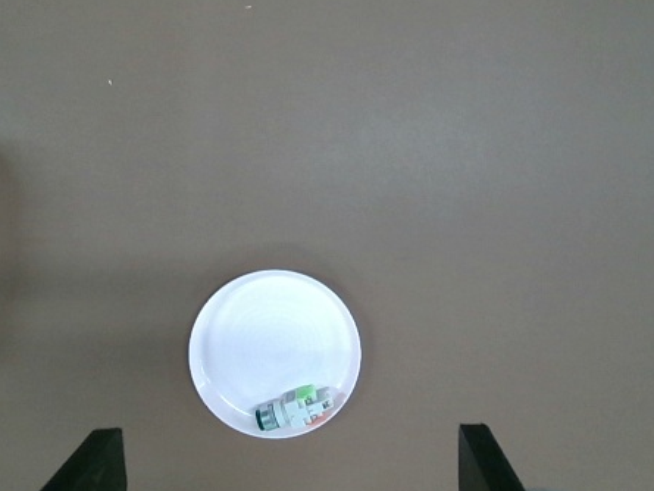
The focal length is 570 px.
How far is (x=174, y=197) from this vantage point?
2.014 feet

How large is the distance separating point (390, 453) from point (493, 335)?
177 millimetres

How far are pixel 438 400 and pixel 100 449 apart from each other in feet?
1.809

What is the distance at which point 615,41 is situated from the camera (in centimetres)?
61.2

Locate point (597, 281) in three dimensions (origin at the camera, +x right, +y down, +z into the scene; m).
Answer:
(0.304, 0.040, 0.637)

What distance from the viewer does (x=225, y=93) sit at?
1.985 ft

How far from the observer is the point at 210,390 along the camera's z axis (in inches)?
24.58

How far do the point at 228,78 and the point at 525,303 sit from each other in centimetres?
40.9

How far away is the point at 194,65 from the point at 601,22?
1.459 feet

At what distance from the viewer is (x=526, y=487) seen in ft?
2.155

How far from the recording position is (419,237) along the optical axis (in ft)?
2.053

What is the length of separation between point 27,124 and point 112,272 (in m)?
0.182

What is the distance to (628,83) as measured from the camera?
24.28 inches

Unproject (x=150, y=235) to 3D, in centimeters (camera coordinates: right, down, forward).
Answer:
(-19.1, -1.1, 61.7)

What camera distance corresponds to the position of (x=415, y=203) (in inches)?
24.49

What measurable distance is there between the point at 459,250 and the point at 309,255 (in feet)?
0.543

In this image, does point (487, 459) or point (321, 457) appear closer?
point (487, 459)

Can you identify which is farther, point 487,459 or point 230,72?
point 230,72

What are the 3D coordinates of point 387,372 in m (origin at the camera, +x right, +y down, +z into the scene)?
(0.067, 0.142, 0.639)

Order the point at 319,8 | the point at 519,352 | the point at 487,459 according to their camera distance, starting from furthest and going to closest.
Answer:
the point at 519,352
the point at 319,8
the point at 487,459

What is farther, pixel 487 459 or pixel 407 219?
pixel 407 219

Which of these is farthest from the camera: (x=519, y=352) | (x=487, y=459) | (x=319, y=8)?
(x=519, y=352)

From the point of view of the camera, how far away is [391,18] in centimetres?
60.3
